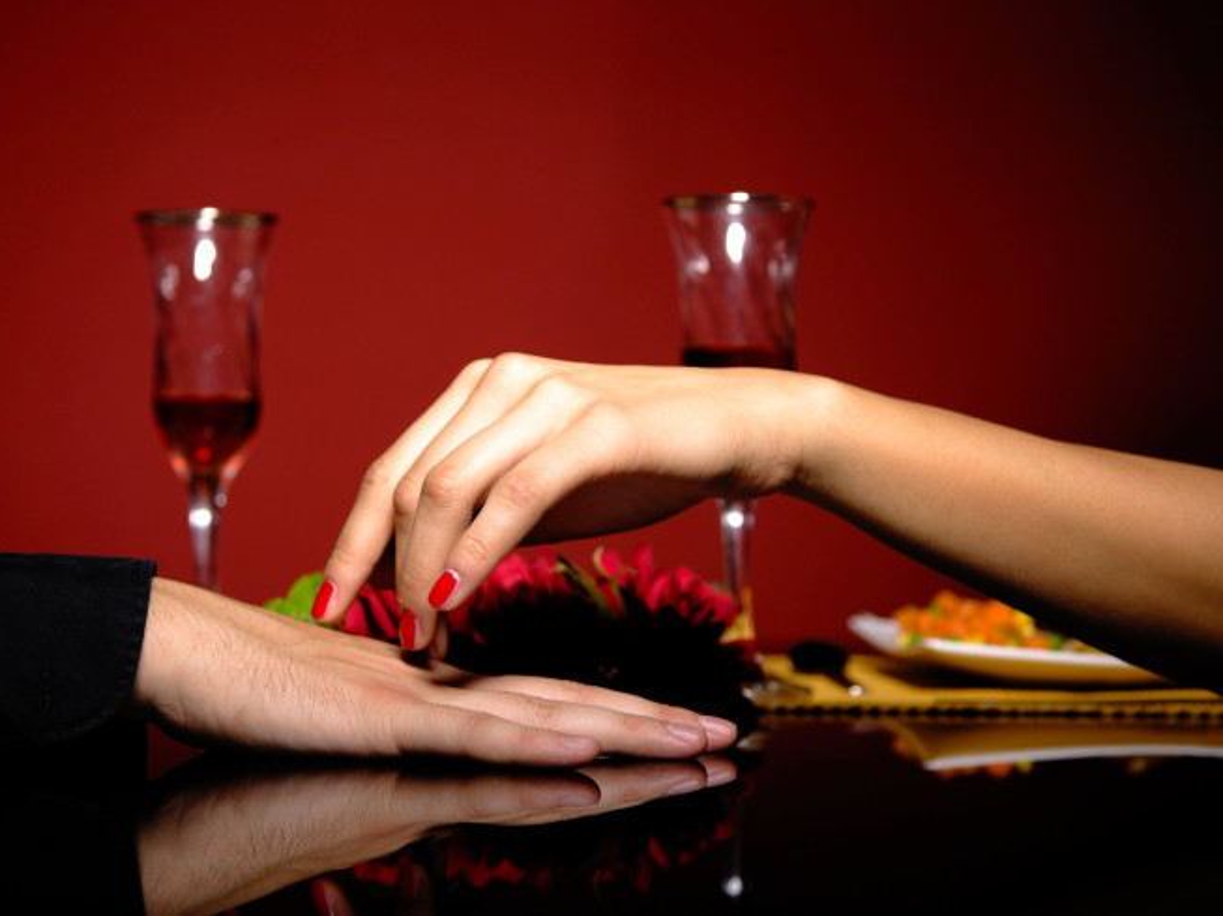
Ranking the point at [695, 665] and the wine glass with gold rim at pixel [205, 354] by distance from the camera, which comes out farther? Answer: wine glass with gold rim at pixel [205, 354]
Of the two, the stemmed wine glass at pixel [736, 317] and the point at [750, 439], which is closest to the camera? Answer: point at [750, 439]
At what distance from the camera does the point at [1068, 531] appear? (Unit: centimeters) Round it. Digits only. Answer: 91
Is the point at [1193, 624] less than 70 cm away from where the picture was taken? Yes or no? Answer: no
Not the pixel distance, the real one: how far is the wine glass with gold rim at pixel [205, 354] from the stemmed wine glass at pixel [736, 317]? (Unit: centimeters) Round it. Digits only. Answer: 26
